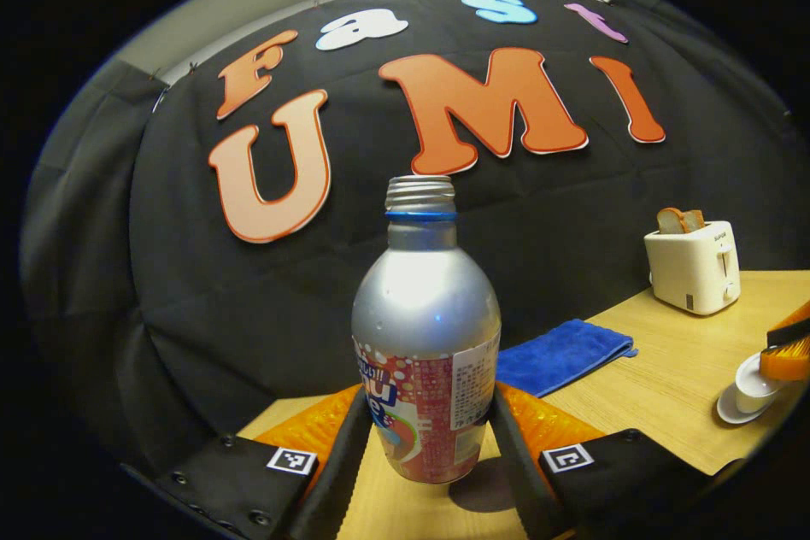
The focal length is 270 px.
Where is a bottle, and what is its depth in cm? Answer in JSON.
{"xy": [425, 309], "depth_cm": 8.7}
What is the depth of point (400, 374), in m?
0.09
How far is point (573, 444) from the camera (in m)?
0.06
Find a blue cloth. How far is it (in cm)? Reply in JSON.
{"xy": [554, 359], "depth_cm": 36.0}
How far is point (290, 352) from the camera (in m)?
0.44
